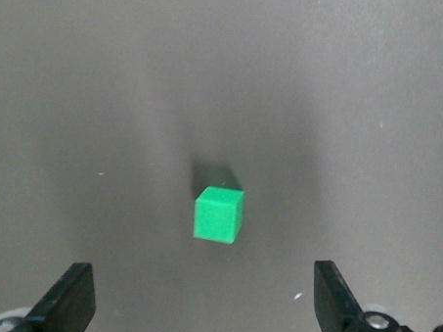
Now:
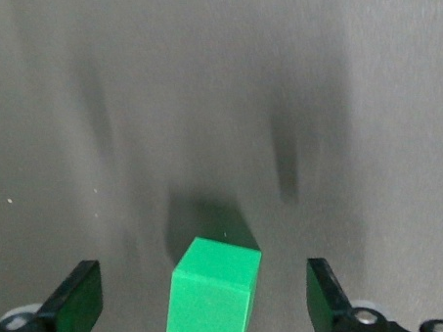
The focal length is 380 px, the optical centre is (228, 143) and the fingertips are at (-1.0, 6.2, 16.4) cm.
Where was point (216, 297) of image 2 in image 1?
[218, 210]
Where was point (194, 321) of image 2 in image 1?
[208, 223]
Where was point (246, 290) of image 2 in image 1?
[233, 205]
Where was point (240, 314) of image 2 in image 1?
[231, 218]
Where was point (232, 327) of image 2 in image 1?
[228, 223]
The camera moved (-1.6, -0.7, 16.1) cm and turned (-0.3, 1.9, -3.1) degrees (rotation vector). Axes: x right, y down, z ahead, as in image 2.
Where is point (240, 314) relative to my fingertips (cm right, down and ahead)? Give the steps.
In image 1: (231, 218)
Lens distortion: small
Corrected for the turn = (231, 218) rotated by (0.3, -1.9, 3.1) degrees = (214, 216)
Parallax in y = 216 − 314 = -98 px
Pixels from centre = 216 − 143 = 73 px
Depth = (focal length × move down − pixels from centre × move ahead) / parallax = (380 × (-0.7) − 73 × 16.1) / (-98) = (-266 − 1175.3) / (-98) = -1441.3 / (-98) = 14.7 cm
Right of the camera = (x − centre x) × depth / focal length = (240 − 228) × 14.7 / 380 = 0.5 cm
Down from the camera = (y − centre y) × depth / focal length = (314 − 143) × 14.7 / 380 = 6.6 cm
Offset = (right, down, depth) − fingertips = (0.5, 6.6, 14.7) − (-1.0, 6.2, 16.4) = (1.5, 0.4, -1.7) cm
Between the fingers? yes
